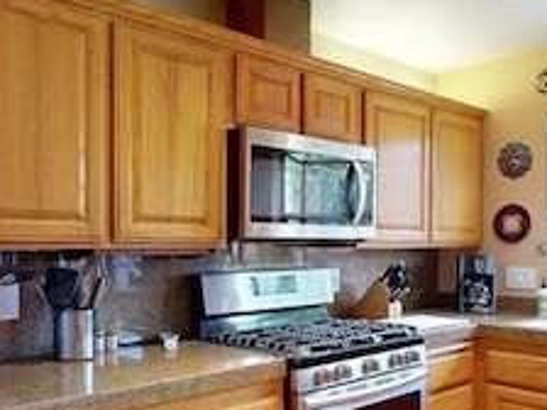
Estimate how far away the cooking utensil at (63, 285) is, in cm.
205.5
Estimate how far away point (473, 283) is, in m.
3.424
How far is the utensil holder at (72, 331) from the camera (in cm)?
203.7
